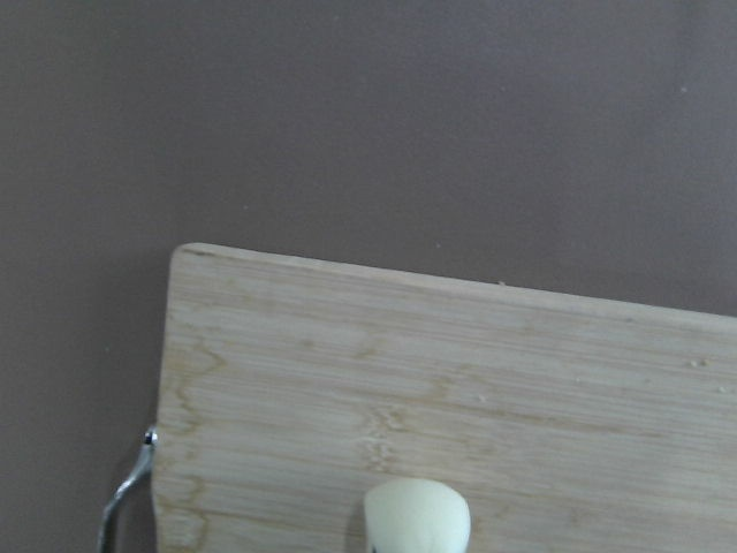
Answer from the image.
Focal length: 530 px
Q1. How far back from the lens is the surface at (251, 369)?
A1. 16.7 cm

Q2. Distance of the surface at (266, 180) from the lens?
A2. 18.1 cm

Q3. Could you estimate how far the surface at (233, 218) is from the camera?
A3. 18.3 cm

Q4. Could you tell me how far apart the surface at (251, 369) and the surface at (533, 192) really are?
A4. 11.0 cm

